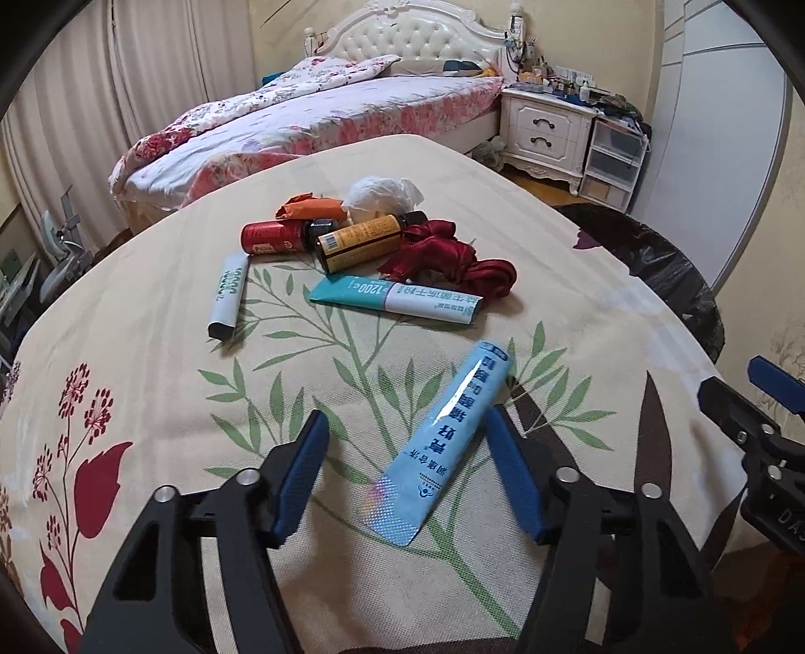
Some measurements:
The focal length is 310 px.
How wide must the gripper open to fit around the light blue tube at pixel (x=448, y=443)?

2.0 centimetres

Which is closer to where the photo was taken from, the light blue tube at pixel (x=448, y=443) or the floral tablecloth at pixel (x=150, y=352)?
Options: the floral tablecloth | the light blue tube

the light blue tube

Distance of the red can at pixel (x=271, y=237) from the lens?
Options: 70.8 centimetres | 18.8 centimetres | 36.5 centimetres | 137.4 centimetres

18.8 centimetres

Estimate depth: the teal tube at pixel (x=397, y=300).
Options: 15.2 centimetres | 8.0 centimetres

15.2 centimetres

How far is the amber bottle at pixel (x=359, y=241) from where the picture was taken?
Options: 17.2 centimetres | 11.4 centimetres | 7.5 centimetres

17.2 centimetres

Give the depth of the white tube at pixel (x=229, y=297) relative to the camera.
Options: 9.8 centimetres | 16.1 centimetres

16.1 centimetres

